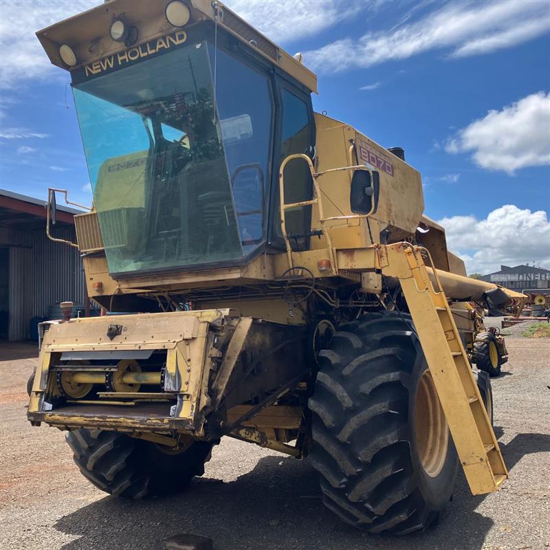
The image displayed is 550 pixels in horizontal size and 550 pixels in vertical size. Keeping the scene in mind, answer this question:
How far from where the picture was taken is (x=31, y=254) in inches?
949

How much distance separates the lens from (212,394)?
3623 mm

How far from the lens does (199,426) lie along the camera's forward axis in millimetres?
3465

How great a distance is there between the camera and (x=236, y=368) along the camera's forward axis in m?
3.85

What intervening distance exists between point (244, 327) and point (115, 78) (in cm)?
235

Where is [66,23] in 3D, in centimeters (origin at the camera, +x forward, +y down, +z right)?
(463, -199, -165)

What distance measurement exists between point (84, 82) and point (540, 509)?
16.3 feet

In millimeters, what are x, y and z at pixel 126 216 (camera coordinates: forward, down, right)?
(4844, -480, -1230)

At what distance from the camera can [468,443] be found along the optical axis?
12.7 feet

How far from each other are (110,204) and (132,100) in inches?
34.7

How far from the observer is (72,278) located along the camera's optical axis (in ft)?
76.8

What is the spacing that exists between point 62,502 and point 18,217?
18.5 m

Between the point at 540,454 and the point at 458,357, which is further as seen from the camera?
the point at 540,454

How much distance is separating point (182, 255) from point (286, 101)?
65.2 inches

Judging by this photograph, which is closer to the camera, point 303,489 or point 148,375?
point 148,375

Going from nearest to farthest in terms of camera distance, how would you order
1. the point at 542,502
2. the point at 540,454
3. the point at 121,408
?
the point at 121,408
the point at 542,502
the point at 540,454

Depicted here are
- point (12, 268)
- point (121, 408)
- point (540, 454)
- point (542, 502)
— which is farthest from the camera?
point (12, 268)

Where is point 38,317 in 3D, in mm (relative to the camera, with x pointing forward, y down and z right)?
(23688, 1708, -9569)

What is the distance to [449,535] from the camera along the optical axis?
13.6 ft

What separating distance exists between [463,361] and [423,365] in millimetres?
318

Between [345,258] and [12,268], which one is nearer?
[345,258]

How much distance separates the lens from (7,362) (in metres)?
17.2

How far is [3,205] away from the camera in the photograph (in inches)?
744
